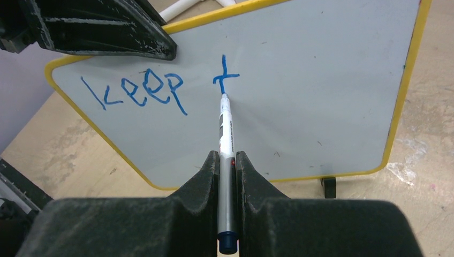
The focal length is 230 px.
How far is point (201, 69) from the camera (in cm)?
18.7
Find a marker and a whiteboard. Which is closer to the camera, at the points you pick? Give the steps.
Marker: at (227, 235), depth ≈ 9.2 cm
Whiteboard: at (304, 57), depth ≈ 17.1 cm
Depths: 9.2 < 17.1
Answer: marker
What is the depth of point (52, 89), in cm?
61.4
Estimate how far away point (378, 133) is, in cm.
21.7
